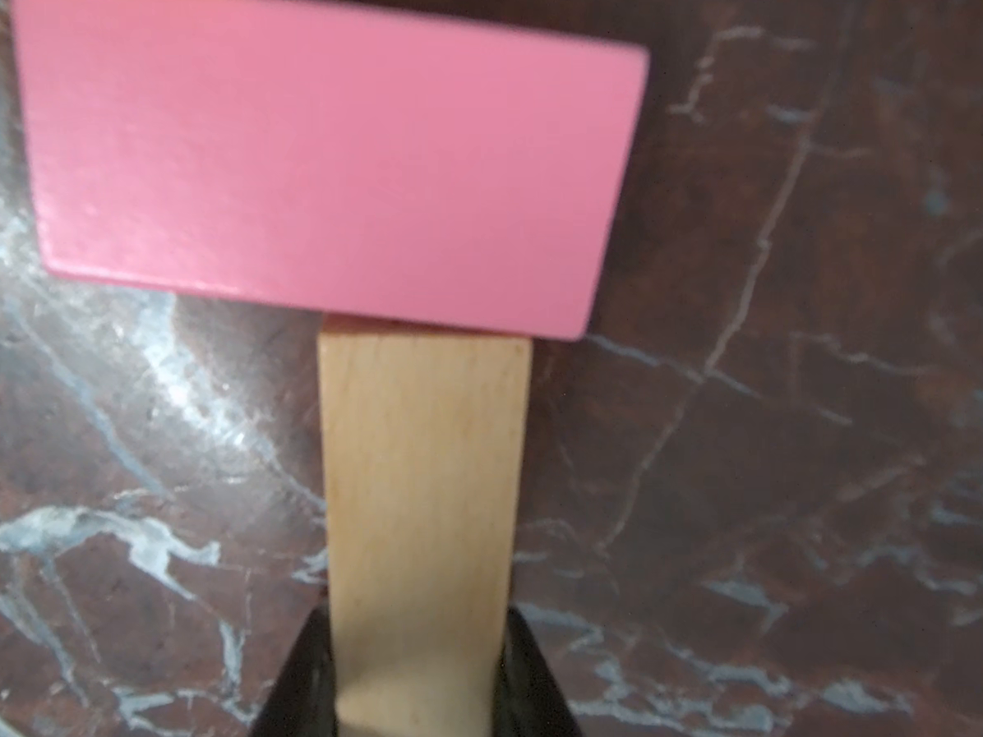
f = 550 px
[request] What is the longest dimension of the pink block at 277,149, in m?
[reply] I make the pink block at 277,149 about 0.060 m.
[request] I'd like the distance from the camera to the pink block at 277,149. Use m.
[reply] Around 0.056 m.
